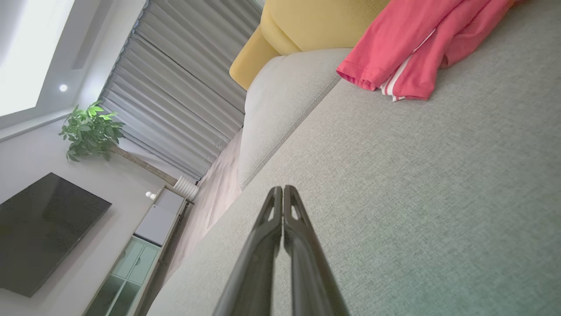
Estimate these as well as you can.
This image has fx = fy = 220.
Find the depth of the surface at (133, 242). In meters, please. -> Approx. 2.124 m.
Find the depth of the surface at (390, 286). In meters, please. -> Approx. 0.146 m.
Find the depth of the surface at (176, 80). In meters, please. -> Approx. 3.228 m.
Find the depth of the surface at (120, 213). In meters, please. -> Approx. 2.547 m.
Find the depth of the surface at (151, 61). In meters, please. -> Approx. 3.060 m.
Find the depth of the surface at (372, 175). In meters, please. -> Approx. 0.203 m.
